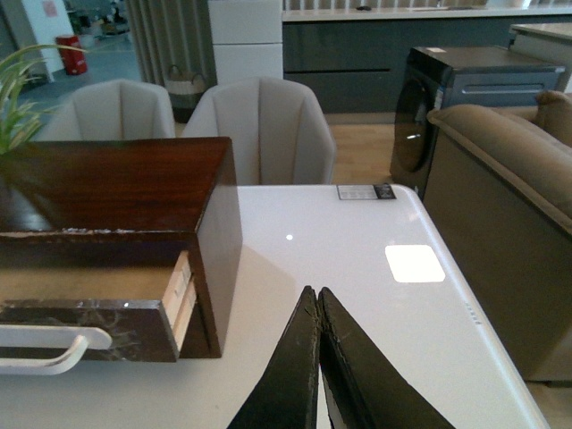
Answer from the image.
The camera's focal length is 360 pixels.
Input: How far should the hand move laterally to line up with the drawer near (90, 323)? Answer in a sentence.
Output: Laterally, the drawer near (90, 323) lies away from the gripper tips by 0.173 m to the left.
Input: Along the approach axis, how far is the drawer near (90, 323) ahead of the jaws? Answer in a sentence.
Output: The fingertips would come level with the drawer near (90, 323) after a forward move of 0.137 m.
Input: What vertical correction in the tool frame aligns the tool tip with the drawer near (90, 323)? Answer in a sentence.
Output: The gripper-frame vertical offset from the gripper line to the drawer near (90, 323) comes out to 0.156 m down.
